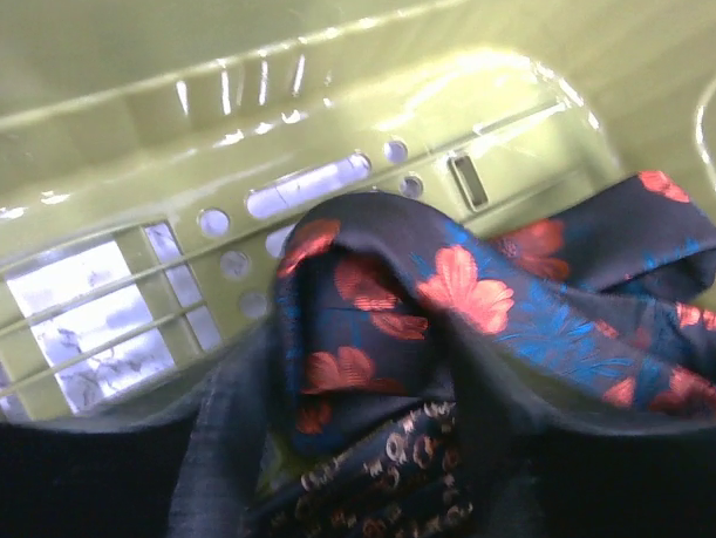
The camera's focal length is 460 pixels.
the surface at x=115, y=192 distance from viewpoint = 149mm
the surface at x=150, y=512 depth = 60mm
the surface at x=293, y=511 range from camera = 138mm
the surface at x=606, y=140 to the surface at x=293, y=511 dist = 204mm
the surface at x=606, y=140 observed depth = 211mm
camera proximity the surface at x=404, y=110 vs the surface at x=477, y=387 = the surface at x=477, y=387
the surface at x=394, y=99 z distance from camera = 185mm
